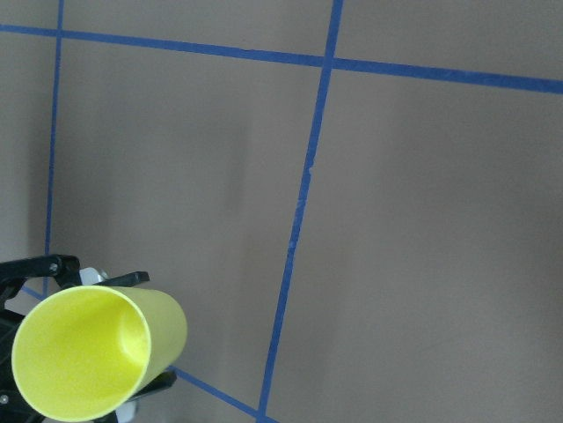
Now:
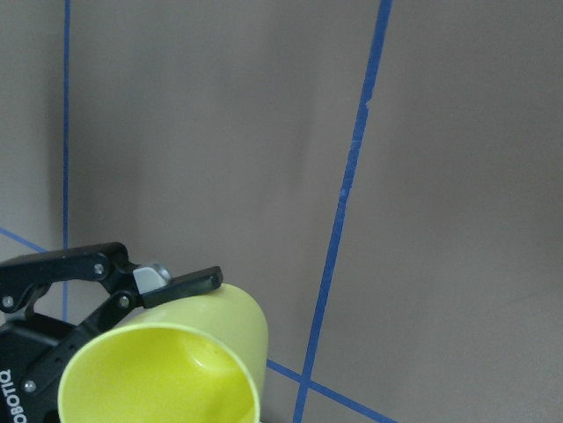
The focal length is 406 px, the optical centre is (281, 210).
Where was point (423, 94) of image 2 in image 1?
[355, 164]
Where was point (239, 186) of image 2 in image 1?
[203, 235]
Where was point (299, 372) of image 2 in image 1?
[255, 407]
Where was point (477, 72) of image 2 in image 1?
[397, 149]
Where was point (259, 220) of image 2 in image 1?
[220, 267]
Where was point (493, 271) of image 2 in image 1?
[416, 318]
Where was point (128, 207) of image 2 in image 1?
[105, 250]
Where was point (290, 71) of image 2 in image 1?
[247, 138]
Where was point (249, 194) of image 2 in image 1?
[211, 243]
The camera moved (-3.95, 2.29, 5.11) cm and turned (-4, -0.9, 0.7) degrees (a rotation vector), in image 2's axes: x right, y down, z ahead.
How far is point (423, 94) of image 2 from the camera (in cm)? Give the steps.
Same point in image 1: (355, 164)
Lens distortion: small
Without the rotation = (355, 164) rotated by (4, 0.9, -0.7) degrees = (362, 134)
Shift in x = 362 − 423 = -61 px
Pixels from centre = 362 − 281 = 81 px
Depth = (focal length × move right − pixels from centre × move ahead) / shift = (406 × (-3.95) − 81 × 5.11) / (-61) = (-1603.7 − 413.91) / (-61) = -2017.61 / (-61) = 33.1 cm
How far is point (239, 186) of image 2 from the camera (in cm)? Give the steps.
Same point in image 1: (203, 235)
Lens distortion: small
Without the rotation = (203, 235) rotated by (4, 0.9, -0.7) degrees = (210, 208)
Shift in x = 210 − 239 = -29 px
Pixels from centre = 210 − 281 = -71 px
Depth = (focal length × move right − pixels from centre × move ahead) / shift = (406 × (-3.95) − (-71) × 5.11) / (-29) = (-1603.7 − (-362.81)) / (-29) = -1240.89 / (-29) = 42.8 cm
